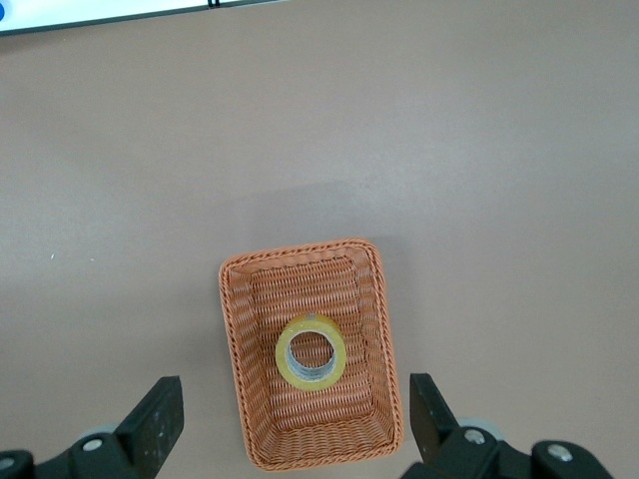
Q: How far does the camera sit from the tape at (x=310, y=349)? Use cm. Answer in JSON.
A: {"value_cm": 64.1}
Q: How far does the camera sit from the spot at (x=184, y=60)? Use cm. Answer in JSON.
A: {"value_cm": 63.0}
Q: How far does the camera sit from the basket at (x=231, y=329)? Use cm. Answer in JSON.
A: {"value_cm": 59.4}
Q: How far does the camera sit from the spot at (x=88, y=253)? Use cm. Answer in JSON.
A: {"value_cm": 64.6}
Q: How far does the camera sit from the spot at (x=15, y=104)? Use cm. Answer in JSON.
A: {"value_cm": 63.9}
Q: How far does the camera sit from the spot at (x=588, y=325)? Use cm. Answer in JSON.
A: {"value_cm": 62.9}
